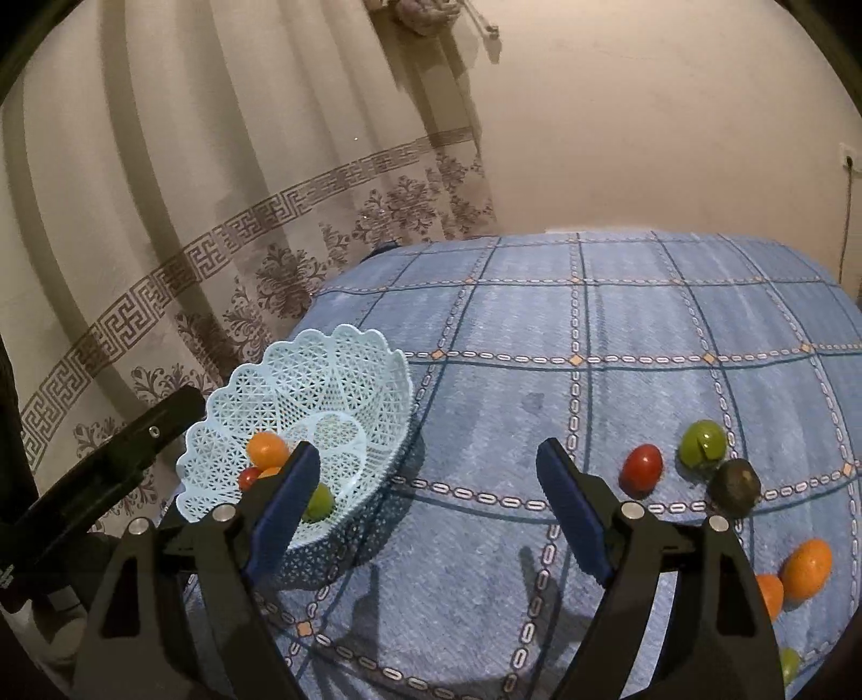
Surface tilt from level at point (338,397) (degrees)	32 deg
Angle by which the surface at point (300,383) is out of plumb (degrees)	47 deg
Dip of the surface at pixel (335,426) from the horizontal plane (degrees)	2 deg
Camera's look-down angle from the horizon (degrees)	38 deg
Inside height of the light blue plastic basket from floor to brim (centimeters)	5.2 centimeters
